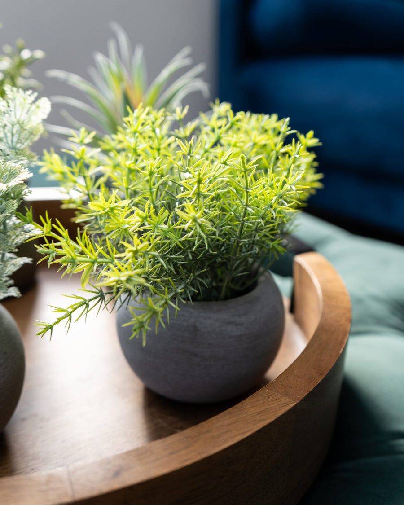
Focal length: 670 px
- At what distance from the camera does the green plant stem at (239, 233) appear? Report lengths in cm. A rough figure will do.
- I'd estimate 39cm.
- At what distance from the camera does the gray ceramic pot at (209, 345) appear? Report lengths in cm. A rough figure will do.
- I'd estimate 42cm.
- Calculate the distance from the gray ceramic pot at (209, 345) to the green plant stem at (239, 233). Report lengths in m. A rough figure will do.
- ~0.08m
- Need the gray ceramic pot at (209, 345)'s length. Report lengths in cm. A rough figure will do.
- That's around 10cm.
